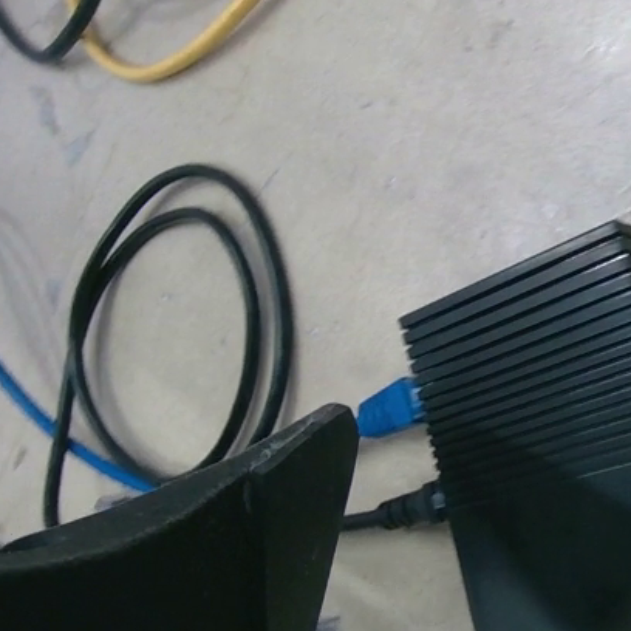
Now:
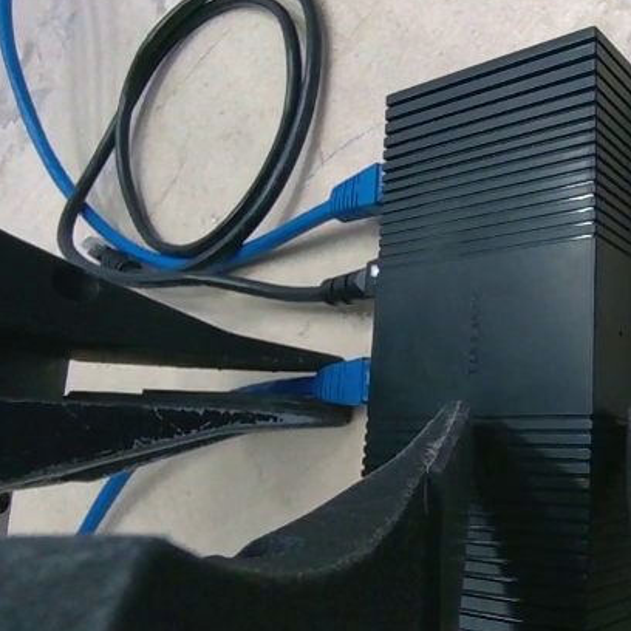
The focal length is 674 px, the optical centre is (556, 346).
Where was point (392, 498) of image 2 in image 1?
on the gripper
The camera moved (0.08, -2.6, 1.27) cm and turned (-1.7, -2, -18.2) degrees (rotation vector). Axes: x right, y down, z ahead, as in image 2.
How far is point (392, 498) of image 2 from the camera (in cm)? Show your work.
Match in image 1: it moves with the camera, so can't triangulate
Depth by eye ~ 10.0 cm
